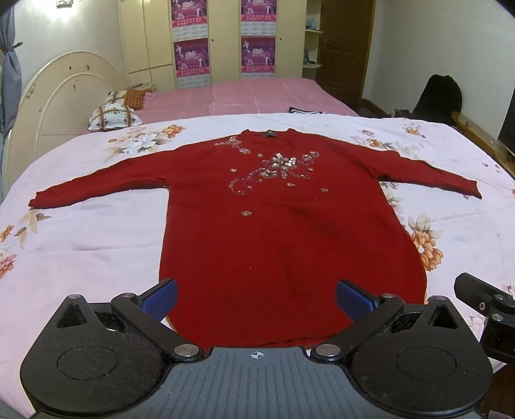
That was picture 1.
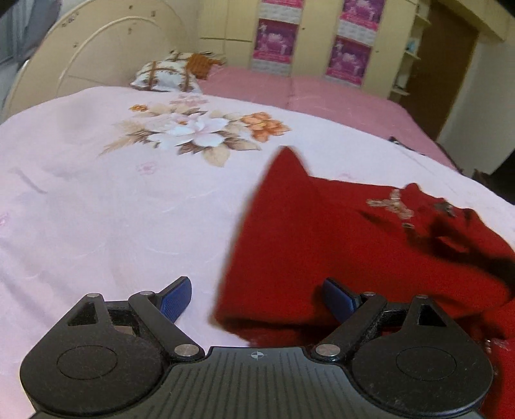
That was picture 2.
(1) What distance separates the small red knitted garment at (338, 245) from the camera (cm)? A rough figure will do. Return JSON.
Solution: {"estimate_cm": 18}
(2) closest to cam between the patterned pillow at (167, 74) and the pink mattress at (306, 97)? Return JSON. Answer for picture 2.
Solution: {"estimate": "patterned pillow"}
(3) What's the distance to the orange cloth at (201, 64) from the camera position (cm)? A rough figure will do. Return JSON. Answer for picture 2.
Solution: {"estimate_cm": 141}
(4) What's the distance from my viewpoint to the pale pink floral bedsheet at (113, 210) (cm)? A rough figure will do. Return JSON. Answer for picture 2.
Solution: {"estimate_cm": 18}
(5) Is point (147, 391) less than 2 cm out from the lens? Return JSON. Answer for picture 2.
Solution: {"estimate": false}
